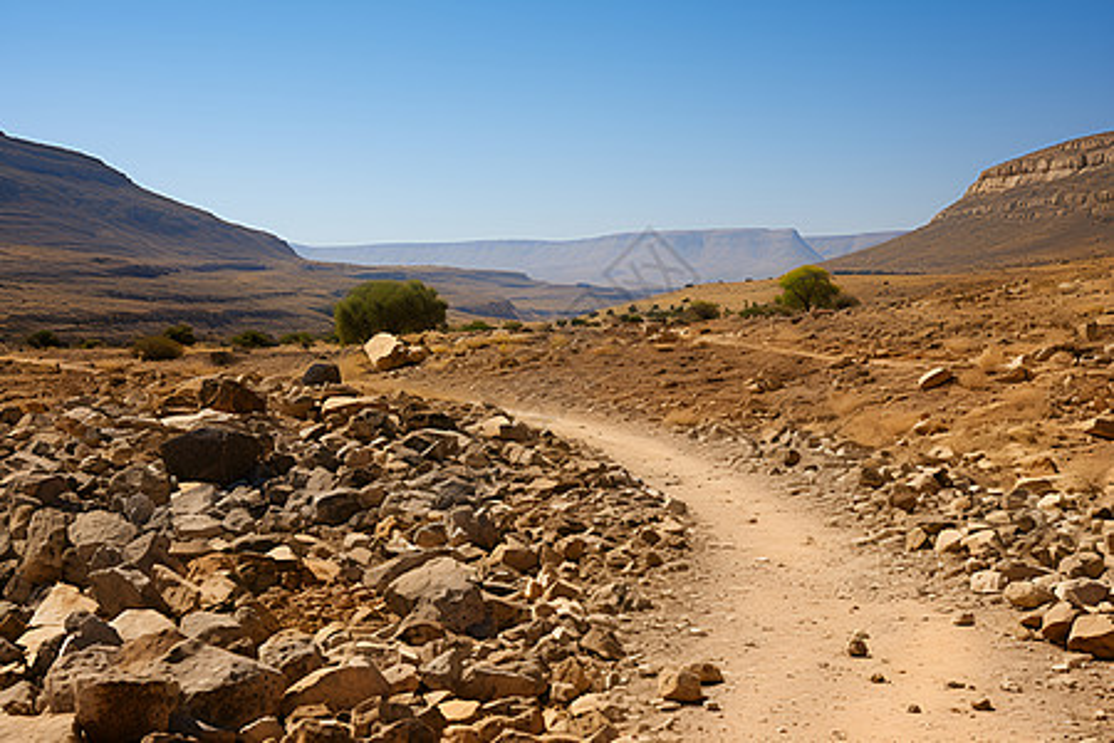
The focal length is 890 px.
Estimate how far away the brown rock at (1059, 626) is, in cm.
647.7
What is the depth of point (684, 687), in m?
5.809
